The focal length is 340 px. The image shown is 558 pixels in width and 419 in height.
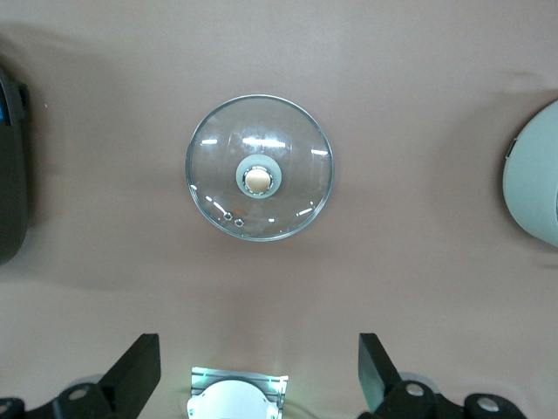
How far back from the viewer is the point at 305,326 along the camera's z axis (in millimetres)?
651

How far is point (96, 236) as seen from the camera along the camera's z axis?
23.03 inches

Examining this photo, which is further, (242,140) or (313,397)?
(313,397)

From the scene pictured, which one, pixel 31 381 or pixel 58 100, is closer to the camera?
pixel 58 100

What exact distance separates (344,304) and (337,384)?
0.635 ft

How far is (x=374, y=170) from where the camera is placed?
21.90 inches

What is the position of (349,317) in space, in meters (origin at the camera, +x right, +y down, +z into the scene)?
(0.129, 0.199, 0.645)

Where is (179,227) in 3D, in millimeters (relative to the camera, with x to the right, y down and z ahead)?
(-177, 24, 583)

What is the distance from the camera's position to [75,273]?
1.992 feet

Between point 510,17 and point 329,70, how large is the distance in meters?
0.271

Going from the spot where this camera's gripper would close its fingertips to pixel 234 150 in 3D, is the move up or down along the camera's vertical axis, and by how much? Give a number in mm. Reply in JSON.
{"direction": "up", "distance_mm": 163}

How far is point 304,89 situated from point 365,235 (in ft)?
0.870

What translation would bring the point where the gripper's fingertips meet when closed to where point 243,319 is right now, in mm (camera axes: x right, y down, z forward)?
(-62, 141, 480)

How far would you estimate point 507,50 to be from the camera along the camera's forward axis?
0.501 m

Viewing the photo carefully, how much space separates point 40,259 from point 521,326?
917mm

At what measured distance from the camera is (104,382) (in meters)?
0.115

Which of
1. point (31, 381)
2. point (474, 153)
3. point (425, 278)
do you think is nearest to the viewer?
point (474, 153)

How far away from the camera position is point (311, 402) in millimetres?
712

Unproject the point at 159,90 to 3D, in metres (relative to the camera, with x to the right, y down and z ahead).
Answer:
(-0.185, -0.187, 0.512)

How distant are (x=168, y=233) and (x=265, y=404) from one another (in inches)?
15.72

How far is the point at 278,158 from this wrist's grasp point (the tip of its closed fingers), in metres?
0.413

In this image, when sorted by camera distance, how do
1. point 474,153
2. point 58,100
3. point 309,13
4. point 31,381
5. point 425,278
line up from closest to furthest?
point 309,13, point 58,100, point 474,153, point 425,278, point 31,381

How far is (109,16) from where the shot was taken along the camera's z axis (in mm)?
479

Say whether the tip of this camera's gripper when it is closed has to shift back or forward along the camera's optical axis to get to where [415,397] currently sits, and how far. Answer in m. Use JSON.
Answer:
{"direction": "back", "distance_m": 0.065}

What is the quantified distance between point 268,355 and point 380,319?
0.231m

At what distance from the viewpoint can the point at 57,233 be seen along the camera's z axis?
0.582 metres
